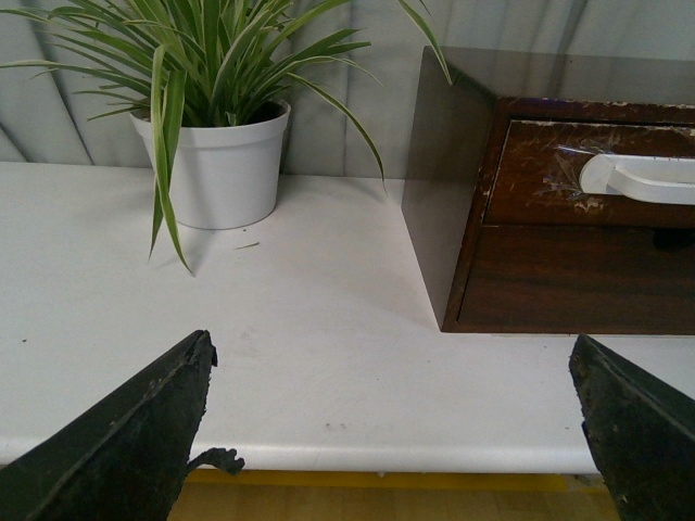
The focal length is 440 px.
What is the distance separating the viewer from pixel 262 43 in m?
0.455

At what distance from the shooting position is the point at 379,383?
1.107 feet

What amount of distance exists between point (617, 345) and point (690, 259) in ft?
0.303

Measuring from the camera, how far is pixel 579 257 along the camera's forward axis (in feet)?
1.127

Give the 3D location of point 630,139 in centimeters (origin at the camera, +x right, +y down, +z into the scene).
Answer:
(19.4, -8.7, 29.5)

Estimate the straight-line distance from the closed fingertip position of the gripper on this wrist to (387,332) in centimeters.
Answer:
28.9

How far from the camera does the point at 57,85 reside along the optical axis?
1.912 ft

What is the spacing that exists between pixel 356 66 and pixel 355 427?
43.0cm

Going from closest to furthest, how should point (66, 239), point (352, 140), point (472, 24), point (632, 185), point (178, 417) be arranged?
point (178, 417) → point (632, 185) → point (66, 239) → point (472, 24) → point (352, 140)

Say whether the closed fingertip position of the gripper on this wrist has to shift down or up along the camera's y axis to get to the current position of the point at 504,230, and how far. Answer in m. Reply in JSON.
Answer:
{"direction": "up", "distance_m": 0.046}

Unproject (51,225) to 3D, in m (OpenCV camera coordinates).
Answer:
(-0.349, -0.049, 0.506)

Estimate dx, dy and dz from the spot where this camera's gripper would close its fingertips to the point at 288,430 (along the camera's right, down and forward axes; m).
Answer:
(-0.051, 0.094, 0.195)

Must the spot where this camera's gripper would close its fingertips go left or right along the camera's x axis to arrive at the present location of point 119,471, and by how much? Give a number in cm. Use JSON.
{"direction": "left", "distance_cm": 4.5}

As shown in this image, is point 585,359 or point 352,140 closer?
point 585,359

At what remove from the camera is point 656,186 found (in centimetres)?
28.0

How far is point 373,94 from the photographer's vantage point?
1.934ft

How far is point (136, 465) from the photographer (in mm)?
70

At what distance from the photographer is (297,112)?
0.597 metres

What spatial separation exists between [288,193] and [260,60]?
0.646 feet

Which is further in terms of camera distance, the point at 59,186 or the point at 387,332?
the point at 59,186

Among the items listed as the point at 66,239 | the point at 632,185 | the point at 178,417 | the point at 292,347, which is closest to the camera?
the point at 178,417

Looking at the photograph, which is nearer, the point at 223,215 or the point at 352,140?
the point at 223,215

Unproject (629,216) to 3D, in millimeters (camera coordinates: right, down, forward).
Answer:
(215, -38, 327)

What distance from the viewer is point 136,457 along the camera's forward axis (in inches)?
2.76

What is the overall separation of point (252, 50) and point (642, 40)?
49.5 centimetres

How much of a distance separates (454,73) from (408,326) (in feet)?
0.735

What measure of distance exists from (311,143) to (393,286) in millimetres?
289
